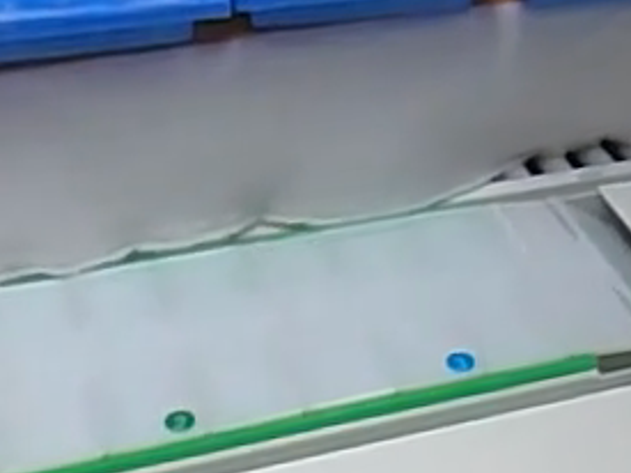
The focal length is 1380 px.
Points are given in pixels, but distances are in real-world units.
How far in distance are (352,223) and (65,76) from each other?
150mm

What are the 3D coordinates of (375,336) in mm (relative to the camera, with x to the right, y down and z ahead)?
(25, 41, 571)

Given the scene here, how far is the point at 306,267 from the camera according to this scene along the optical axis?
610 millimetres

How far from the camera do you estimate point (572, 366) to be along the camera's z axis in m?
0.566

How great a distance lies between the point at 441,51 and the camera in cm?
62.8

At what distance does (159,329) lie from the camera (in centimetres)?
58.0

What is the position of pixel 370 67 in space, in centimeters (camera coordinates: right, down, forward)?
(2.5, -7.6, 61.7)

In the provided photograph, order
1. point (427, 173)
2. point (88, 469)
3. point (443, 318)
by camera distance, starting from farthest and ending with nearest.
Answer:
1. point (427, 173)
2. point (443, 318)
3. point (88, 469)

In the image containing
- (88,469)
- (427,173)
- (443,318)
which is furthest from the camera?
(427,173)

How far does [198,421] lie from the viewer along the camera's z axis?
1.758ft

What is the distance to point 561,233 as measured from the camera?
2.111ft

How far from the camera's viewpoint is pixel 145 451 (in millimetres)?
526

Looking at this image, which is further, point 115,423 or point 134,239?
point 134,239

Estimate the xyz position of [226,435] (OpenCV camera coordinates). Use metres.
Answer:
(-0.034, 0.076, 0.532)

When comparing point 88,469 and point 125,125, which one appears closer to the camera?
point 88,469

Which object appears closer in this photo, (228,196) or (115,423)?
(115,423)

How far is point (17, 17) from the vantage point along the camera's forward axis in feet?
1.750

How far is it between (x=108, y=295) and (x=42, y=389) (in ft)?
0.205

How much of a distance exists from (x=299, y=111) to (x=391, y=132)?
0.050 metres

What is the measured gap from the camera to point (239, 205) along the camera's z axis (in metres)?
0.636

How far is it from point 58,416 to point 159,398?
0.038 m

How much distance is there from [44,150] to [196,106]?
0.066 metres

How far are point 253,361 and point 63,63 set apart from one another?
0.146m
